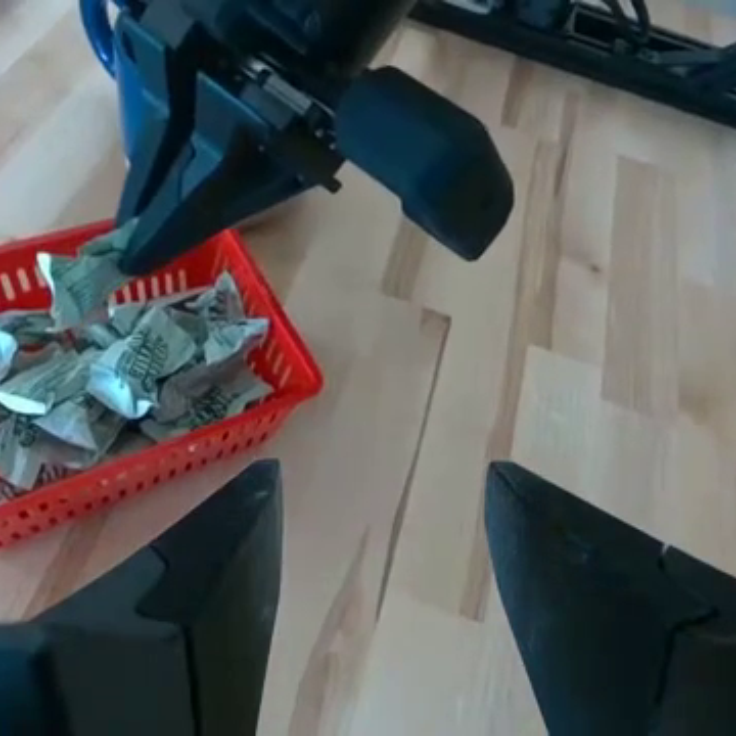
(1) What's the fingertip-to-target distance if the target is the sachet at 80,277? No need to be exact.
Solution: 15cm
